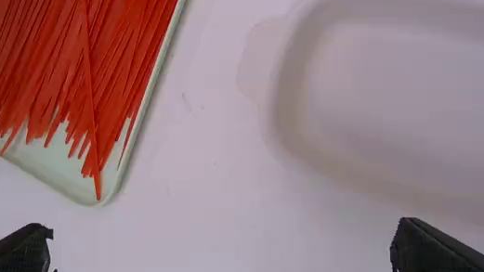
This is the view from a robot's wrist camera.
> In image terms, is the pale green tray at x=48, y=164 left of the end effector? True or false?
True
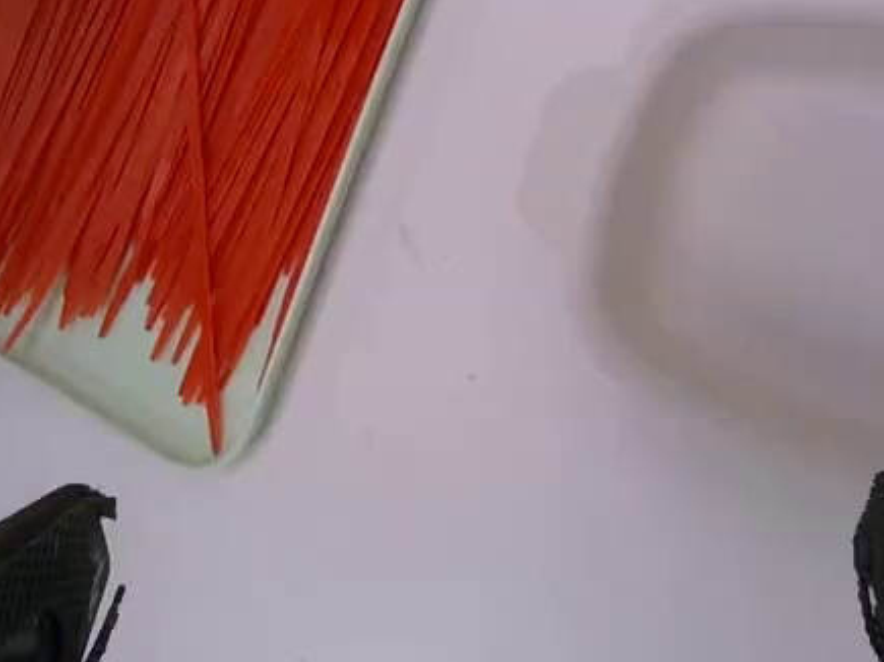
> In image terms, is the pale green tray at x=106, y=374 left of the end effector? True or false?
True
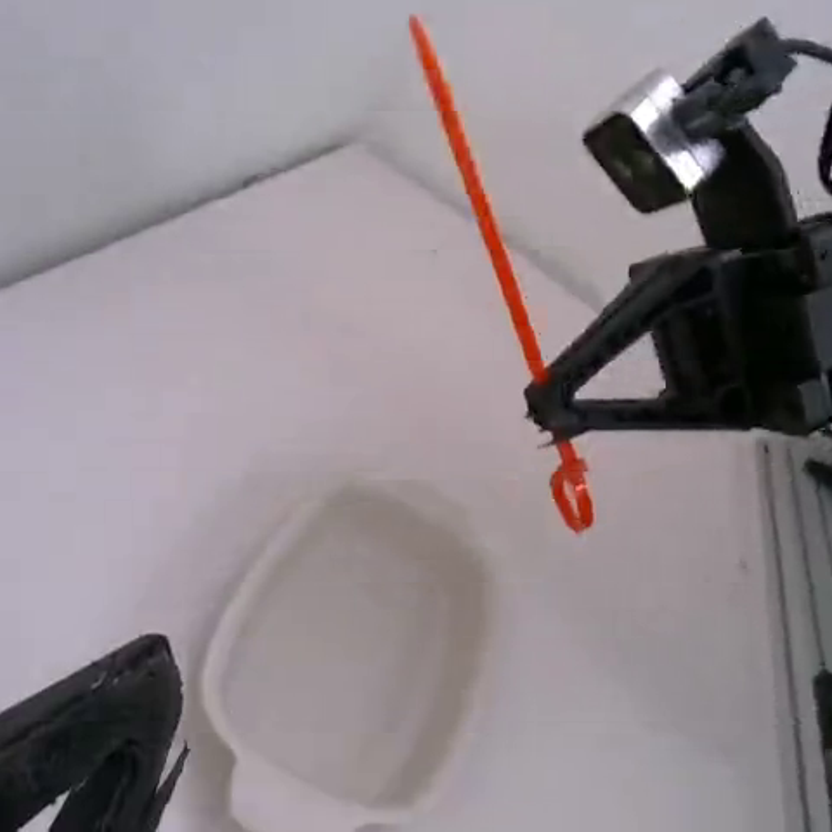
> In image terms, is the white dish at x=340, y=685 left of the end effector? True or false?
True
